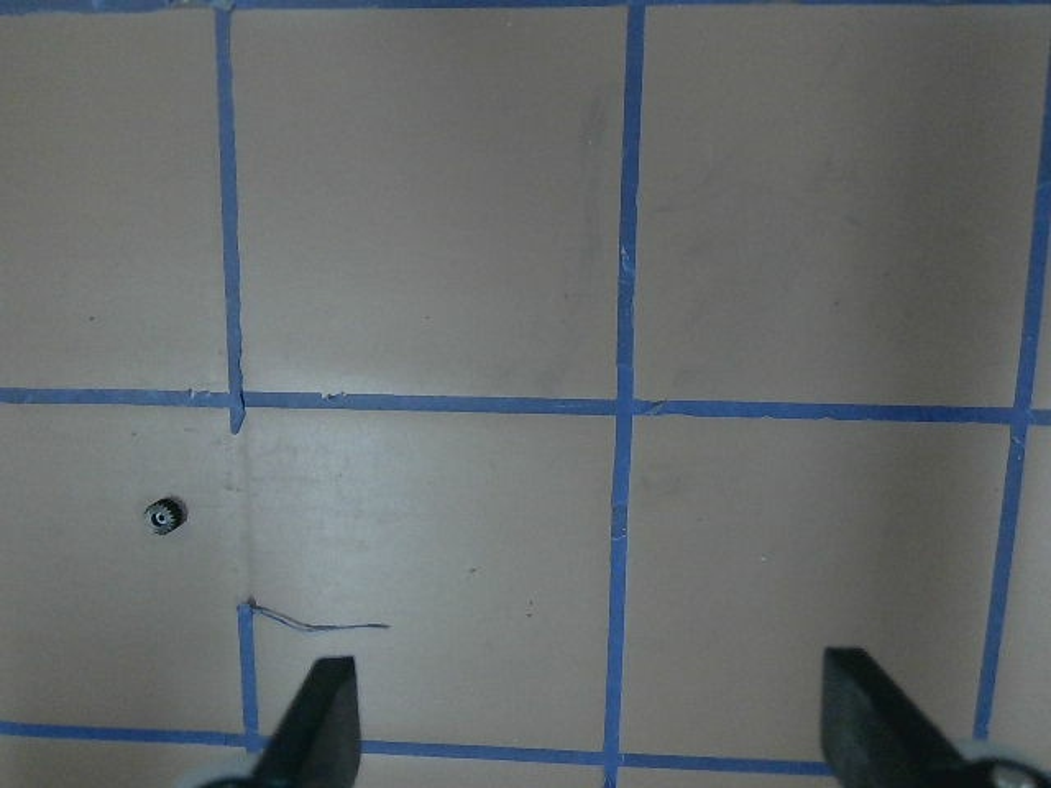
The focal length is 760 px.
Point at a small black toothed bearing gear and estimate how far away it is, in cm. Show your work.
Position in the image: (166, 513)
Edge pixels: (147, 524), (185, 505)
Size in the image = sqrt((185 - 147)^2 + (524 - 505)^2) = 42 px
True size ≈ 2.7 cm
Depth = focal length * true size / size in the image = 760 * 2.7 / 42 = 48.9 cm
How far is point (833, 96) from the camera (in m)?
0.438
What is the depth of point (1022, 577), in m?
0.477
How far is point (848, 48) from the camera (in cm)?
43.4
